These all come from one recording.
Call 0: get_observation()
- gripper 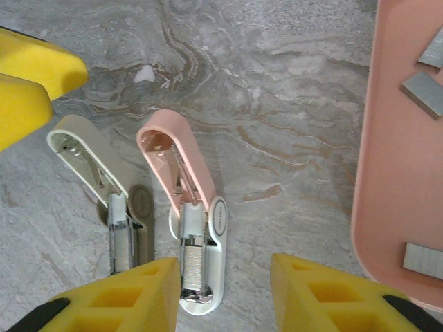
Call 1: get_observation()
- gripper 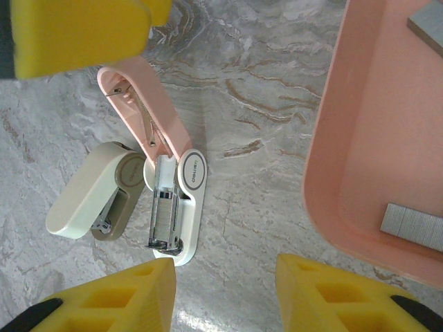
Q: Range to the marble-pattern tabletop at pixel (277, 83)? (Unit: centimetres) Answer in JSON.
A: {"estimate_cm": 15.5}
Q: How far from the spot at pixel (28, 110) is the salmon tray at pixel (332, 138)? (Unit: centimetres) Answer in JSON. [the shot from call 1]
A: {"estimate_cm": 31.8}
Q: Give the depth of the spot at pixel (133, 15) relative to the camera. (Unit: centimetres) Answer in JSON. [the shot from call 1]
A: {"estimate_cm": 8.2}
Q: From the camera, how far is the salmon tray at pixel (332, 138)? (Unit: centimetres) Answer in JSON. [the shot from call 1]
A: {"estimate_cm": 10.6}
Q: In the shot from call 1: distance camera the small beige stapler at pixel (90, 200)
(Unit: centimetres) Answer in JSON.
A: {"estimate_cm": 15.7}
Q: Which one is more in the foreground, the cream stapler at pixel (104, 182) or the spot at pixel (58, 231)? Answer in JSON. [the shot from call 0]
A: {"estimate": "cream stapler at pixel (104, 182)"}
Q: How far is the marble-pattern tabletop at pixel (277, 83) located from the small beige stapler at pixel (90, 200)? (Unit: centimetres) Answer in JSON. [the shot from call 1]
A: {"estimate_cm": 12.8}
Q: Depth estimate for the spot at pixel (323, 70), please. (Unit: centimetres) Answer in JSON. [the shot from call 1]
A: {"estimate_cm": 14.4}
